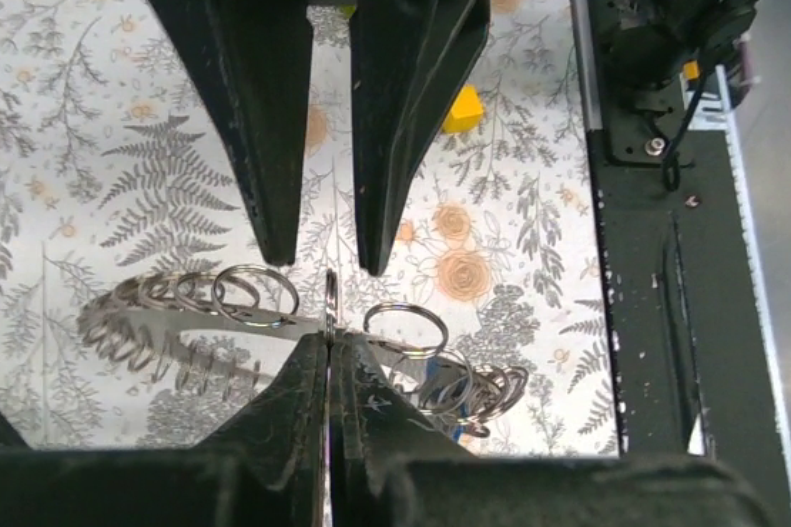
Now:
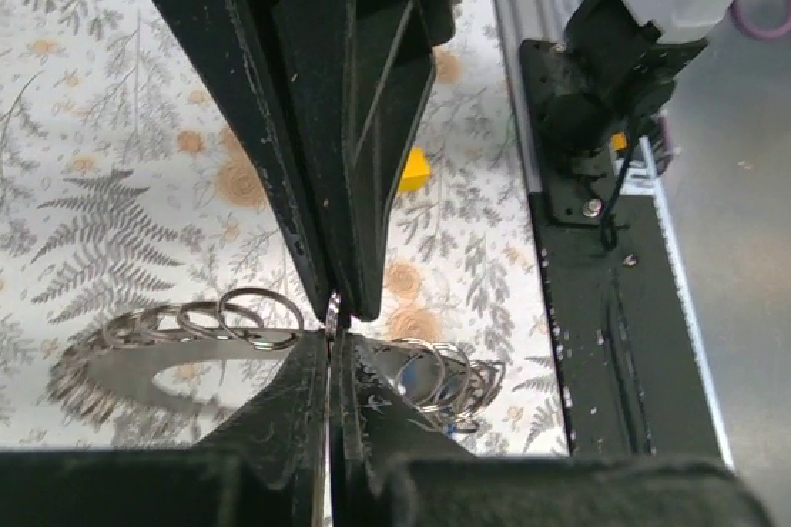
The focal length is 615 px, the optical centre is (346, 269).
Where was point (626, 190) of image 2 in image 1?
[695, 125]
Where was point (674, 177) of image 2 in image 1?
[751, 109]
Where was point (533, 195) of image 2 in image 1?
[593, 133]
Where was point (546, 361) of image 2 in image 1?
[596, 304]
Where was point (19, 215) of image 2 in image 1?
[85, 163]
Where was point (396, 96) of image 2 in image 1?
moved
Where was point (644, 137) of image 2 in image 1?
[721, 65]
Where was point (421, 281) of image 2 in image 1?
[471, 223]
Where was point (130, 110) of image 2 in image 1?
hidden
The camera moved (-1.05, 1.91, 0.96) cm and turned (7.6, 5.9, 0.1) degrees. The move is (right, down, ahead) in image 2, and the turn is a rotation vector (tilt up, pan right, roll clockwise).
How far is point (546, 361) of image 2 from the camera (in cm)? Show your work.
In image 1: (596, 304)
Lens distortion: small
Corrected for the turn = (596, 304) rotated by (-7.6, -5.9, -0.1) degrees = (528, 384)
Shift in y = 384 - 361 = 23 px
Pixels from centre = 384 - 269 = 115 px
Depth = (focal length · move down - pixels from centre · move ahead) / shift = (615 · 1.91 - 115 · 0.96) / 23 = (1174.65 - 110.4) / 23 = 1064.25 / 23 = 46.3 cm
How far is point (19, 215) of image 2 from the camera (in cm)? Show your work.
In image 1: (85, 163)
Lens distortion: small
Corrected for the turn = (85, 163) rotated by (-7.6, -5.9, -0.1) degrees = (11, 243)
Shift in y = 243 - 215 = 28 px
Pixels from centre = 243 - 269 = -26 px
Depth = (focal length · move down - pixels from centre · move ahead) / shift = (615 · 1.91 - (-26) · 0.96) / 28 = (1174.65 - (-24.96)) / 28 = 1199.61 / 28 = 42.8 cm
